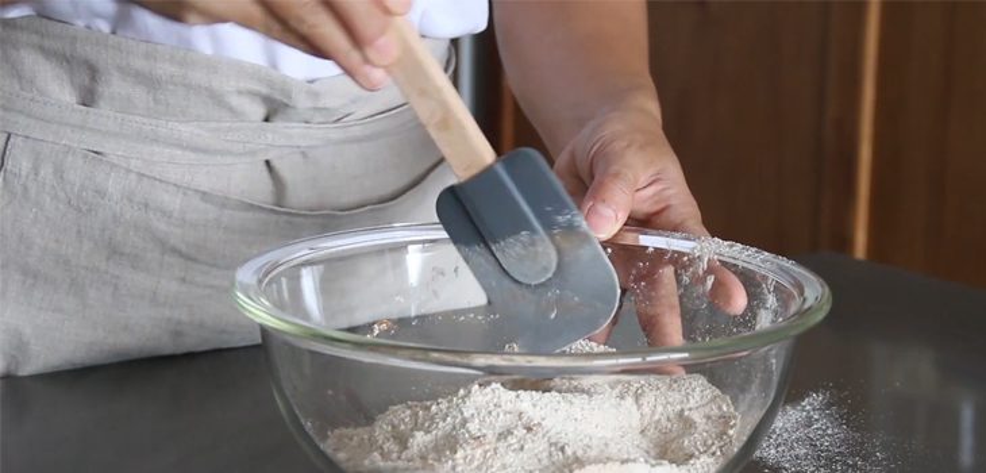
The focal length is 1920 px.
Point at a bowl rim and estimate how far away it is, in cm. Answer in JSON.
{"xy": [520, 361], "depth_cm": 76.4}
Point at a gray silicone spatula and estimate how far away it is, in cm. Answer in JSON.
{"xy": [509, 220], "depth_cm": 87.6}
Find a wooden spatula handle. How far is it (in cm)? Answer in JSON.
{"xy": [439, 106], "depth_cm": 85.6}
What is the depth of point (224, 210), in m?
1.109
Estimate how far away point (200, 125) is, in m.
1.082
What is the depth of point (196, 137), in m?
1.082
